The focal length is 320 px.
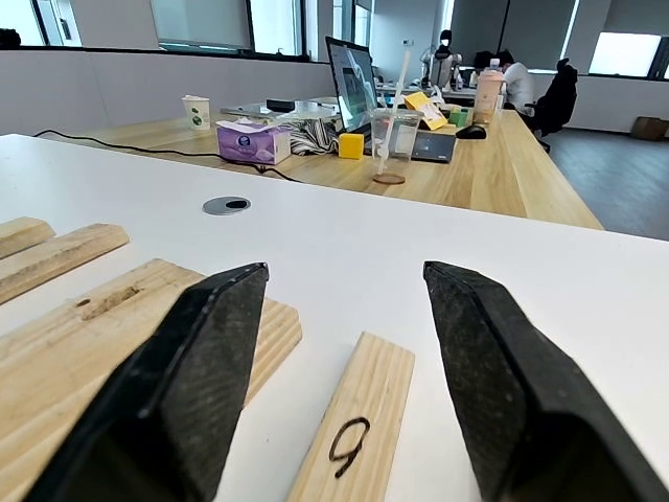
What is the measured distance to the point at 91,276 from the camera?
284 mm

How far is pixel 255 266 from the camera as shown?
3.86 inches

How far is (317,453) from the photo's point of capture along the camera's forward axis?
0.471 ft

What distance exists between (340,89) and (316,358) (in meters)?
0.756

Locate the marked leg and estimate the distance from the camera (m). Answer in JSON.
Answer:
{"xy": [350, 440], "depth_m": 0.147}

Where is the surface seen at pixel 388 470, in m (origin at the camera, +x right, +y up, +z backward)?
(0.020, -0.090, -0.137)

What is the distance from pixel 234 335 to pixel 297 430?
0.115m

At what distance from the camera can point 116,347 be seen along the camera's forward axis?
0.177 metres

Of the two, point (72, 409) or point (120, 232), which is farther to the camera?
point (120, 232)

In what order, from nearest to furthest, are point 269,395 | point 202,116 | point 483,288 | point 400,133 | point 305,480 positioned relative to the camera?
1. point 483,288
2. point 305,480
3. point 269,395
4. point 400,133
5. point 202,116

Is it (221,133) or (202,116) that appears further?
(202,116)

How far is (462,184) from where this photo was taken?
0.610 m

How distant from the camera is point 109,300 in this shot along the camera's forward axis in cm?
21.1

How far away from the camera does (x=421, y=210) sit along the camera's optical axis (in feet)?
1.461

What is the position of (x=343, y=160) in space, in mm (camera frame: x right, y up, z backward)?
(6, 236, -738)

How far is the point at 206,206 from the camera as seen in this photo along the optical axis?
431 mm

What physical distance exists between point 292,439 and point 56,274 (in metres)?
0.267

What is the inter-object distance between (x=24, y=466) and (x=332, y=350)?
6.12 inches
